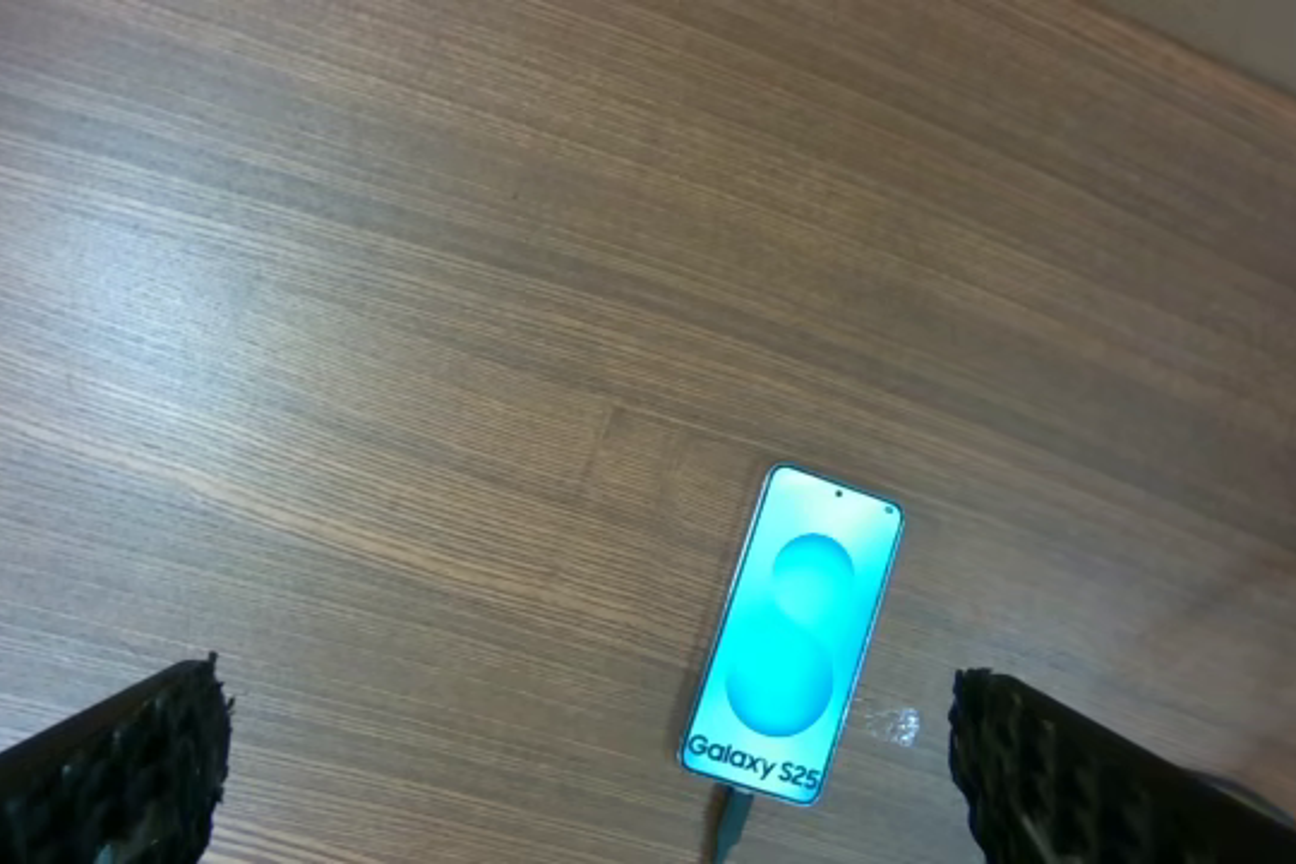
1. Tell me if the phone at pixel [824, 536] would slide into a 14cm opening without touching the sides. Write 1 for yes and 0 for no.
1
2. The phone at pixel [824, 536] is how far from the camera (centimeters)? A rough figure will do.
Estimated at 36cm.
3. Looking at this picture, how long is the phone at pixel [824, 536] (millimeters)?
close to 147mm
